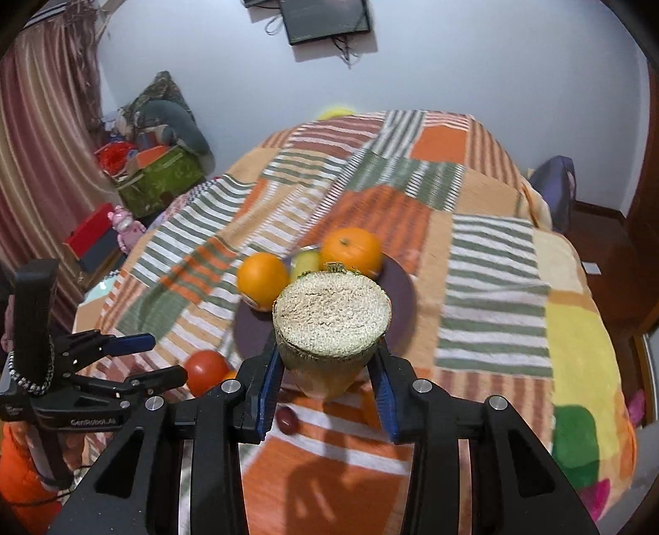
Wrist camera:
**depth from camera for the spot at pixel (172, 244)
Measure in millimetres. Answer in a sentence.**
The spot at pixel (172, 244) sits about 399 mm away.

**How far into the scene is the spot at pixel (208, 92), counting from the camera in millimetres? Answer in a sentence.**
Its depth is about 1162 mm.

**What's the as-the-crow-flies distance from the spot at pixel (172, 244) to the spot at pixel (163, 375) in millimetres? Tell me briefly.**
Approximately 317 mm.

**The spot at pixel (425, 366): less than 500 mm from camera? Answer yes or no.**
Yes

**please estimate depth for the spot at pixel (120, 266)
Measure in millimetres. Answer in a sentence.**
I'd say 785 mm.

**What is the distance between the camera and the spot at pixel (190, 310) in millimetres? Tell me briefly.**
303 mm from the camera.

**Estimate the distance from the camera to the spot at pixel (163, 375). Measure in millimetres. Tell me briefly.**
Roughly 151 mm.

